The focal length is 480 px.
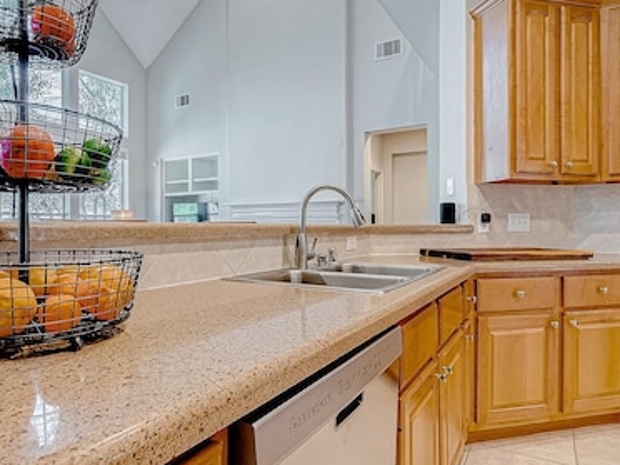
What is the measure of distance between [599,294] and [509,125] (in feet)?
2.94

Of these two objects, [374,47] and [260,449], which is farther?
[374,47]

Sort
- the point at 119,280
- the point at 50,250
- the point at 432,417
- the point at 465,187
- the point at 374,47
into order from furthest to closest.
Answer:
1. the point at 374,47
2. the point at 465,187
3. the point at 432,417
4. the point at 50,250
5. the point at 119,280

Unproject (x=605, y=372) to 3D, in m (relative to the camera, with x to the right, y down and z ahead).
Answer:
(1.34, 0.63, 2.38)

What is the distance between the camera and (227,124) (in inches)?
246

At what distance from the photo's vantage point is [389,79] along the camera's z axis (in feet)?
16.4

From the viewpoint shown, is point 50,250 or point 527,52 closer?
point 50,250

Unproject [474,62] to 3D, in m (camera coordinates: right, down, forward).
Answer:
(0.94, -0.99, 2.76)

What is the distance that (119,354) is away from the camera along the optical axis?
25.1 inches

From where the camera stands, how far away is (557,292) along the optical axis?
226 cm

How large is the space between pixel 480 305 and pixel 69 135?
6.06ft

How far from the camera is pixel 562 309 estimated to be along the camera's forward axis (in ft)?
7.48

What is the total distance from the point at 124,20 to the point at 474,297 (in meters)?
6.24

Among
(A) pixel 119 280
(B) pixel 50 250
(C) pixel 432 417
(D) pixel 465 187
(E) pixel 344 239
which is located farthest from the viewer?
(D) pixel 465 187

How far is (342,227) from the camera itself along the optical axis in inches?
83.8

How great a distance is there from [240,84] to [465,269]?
488 cm

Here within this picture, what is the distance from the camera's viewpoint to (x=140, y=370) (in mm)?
571

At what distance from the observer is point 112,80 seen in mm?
6431

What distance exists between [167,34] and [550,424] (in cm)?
660

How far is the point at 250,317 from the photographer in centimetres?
90

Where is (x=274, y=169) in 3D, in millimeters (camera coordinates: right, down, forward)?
(-455, -786, 5756)

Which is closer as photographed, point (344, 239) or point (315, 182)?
point (344, 239)

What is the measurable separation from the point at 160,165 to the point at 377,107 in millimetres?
3571
